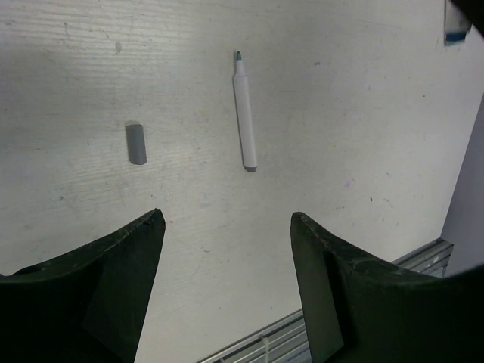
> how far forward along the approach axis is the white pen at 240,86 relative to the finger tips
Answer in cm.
15.2 cm
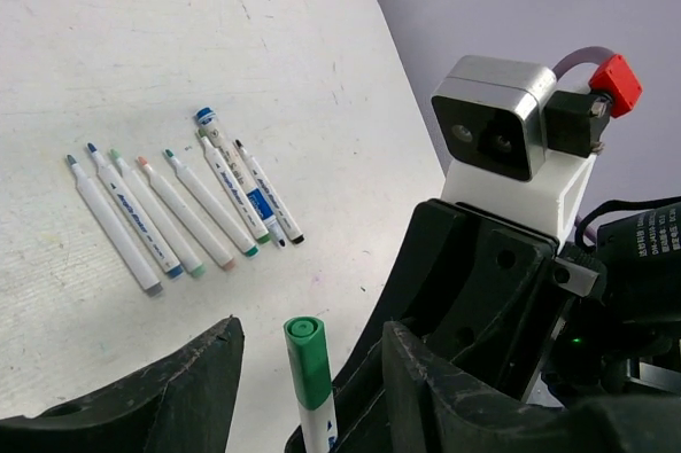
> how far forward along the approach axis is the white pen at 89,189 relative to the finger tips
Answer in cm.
16.2 cm
